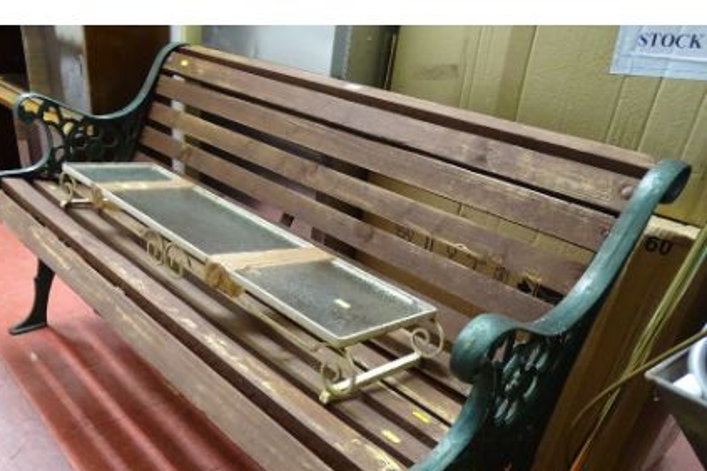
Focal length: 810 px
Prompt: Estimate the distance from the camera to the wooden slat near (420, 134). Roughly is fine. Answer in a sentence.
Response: The estimated depth of the wooden slat near (420, 134) from the camera is 167cm.

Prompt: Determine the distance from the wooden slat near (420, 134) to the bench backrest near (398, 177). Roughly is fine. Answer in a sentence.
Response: As the crow flies, the wooden slat near (420, 134) to the bench backrest near (398, 177) is 10cm.

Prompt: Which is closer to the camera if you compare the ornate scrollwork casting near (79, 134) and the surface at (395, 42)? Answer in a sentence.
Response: Weighing the ornate scrollwork casting near (79, 134) against the surface at (395, 42) for camera distance, the nearer is the surface at (395, 42).

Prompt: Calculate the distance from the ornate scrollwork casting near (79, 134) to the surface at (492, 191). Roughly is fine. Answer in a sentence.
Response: In the real scene, the ornate scrollwork casting near (79, 134) and the surface at (492, 191) are separated by 125cm, point to point.

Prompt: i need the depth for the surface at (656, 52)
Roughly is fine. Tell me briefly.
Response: The depth of the surface at (656, 52) is 154cm.

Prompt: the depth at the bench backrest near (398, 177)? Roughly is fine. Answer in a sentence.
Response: Relative to the camera, the bench backrest near (398, 177) sits at a depth of 170cm.

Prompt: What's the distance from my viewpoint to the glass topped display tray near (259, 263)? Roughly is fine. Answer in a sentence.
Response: From the lens, the glass topped display tray near (259, 263) is about 166cm away.

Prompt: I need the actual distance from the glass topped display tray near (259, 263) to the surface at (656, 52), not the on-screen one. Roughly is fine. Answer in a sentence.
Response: The distance from the glass topped display tray near (259, 263) to the surface at (656, 52) is 87cm.

